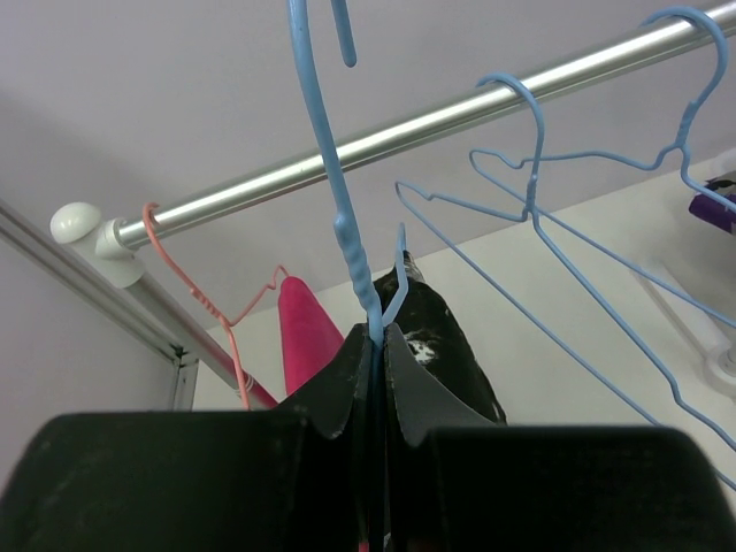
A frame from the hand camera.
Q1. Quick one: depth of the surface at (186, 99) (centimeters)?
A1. Relative to the camera, the surface at (186, 99) sits at a depth of 57.3 centimeters.

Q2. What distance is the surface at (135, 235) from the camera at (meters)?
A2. The range from the camera to the surface at (135, 235) is 0.287 meters.

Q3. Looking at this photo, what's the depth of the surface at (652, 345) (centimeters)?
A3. The distance between the lens and the surface at (652, 345) is 59.0 centimeters.

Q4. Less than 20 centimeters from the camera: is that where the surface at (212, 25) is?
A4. No.

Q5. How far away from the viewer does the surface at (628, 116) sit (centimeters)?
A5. In this image, the depth of the surface at (628, 116) is roughly 67.4 centimeters.

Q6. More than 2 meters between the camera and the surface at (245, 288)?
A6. No.

